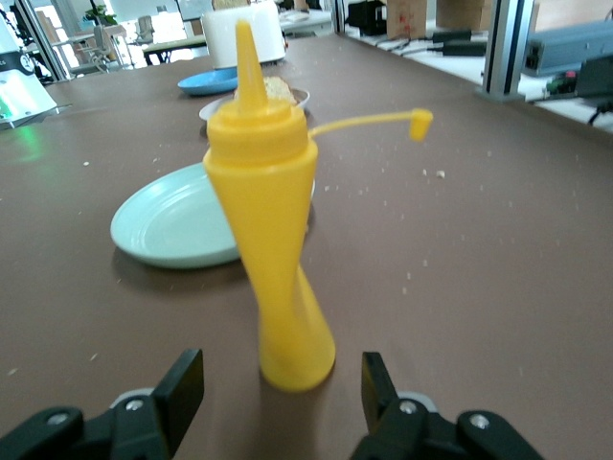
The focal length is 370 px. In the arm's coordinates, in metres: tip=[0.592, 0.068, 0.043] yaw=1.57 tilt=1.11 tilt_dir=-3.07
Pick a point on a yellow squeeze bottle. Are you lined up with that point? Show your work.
Yellow squeeze bottle: at (261, 158)
Going straight down, the gripper lands at: (301, 425)
Gap right in the image ≈ 0.007 m (as if seen from straight overhead; perspective puts the point's pixel left of the landing spot)
Gap up in the image ≈ 0.018 m
Image right, in the arm's axes = (cos(yaw), sin(yaw)) = (cos(1.57), sin(1.57)) = (0.001, 1.000)
Image up, in the arm's axes = (-sin(yaw), cos(yaw)) = (-1.000, 0.001)
Move = gap right × image right + gap up × image up = 0.007 × (0.001, 1.000) + 0.018 × (-1.000, 0.001) = (-0.018, 0.007) m
Target = tip + move = (0.592, 0.068) + (-0.018, 0.007) = (0.574, 0.075) m
Length of the move = √((-0.018)² + 0.007²) = 0.019 m
Lined up (within 0.02 m)? 0.019 < 0.02, so yes
